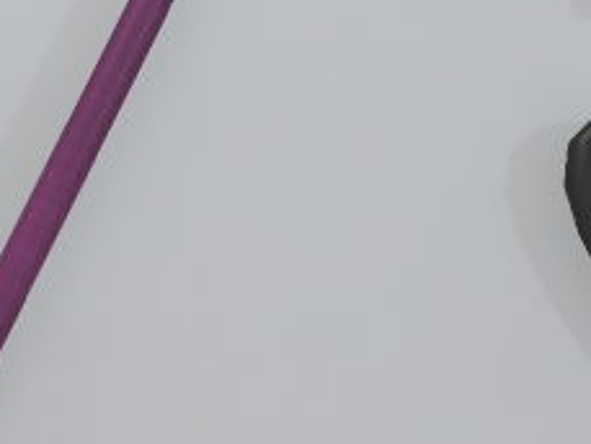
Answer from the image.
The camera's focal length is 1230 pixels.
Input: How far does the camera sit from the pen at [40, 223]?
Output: 20.6 cm.
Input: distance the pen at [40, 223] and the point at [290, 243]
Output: 4.2 cm.
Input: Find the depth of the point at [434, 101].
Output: 21.9 cm.
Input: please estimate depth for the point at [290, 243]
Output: 21.2 cm.
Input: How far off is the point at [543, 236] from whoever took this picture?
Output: 21.2 cm.
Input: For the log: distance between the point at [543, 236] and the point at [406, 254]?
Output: 2.4 cm.
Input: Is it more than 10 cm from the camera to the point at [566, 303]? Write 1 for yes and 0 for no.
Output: 1
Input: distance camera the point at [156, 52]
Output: 22.1 cm.
